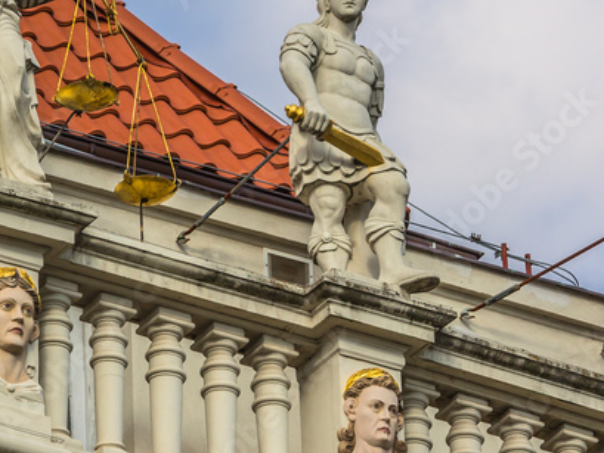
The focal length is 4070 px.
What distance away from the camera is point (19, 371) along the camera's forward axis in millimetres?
27486

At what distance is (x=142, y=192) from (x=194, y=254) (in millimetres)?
2809

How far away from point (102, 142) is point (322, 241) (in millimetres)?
4878

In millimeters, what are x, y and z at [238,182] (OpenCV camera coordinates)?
(-512, -357, 32845)

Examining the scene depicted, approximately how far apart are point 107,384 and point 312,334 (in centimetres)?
175

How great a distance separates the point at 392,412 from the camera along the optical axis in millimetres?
28896

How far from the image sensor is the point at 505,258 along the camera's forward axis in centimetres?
3563

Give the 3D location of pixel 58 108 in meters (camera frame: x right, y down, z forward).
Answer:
(-2.00, -0.97, 33.44)

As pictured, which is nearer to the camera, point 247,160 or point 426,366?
point 426,366

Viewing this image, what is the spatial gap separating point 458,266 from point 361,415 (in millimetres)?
6447

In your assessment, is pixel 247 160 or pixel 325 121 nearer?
pixel 325 121

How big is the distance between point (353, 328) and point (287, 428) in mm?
895

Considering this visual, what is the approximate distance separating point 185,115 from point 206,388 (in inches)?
282

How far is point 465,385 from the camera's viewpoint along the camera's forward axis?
29648mm

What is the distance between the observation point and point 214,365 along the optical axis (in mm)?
28673

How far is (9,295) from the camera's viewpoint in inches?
1084

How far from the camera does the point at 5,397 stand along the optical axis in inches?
1073

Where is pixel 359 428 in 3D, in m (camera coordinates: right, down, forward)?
(0.40, 1.42, 28.73)

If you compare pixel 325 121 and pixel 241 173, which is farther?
pixel 241 173

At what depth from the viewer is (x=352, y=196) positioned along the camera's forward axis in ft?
97.9

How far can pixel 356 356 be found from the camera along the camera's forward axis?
2899 cm
